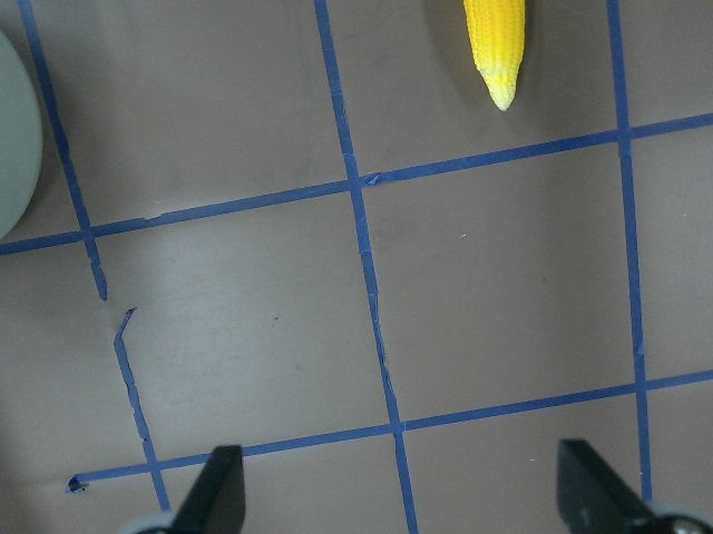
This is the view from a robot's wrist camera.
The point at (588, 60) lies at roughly 42.8 cm from the camera.
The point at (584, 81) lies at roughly 43.2 cm from the camera.
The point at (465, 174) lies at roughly 44.9 cm from the camera.
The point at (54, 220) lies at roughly 45.8 cm from the camera.
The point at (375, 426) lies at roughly 50.1 cm from the camera.
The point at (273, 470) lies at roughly 51.1 cm from the camera.
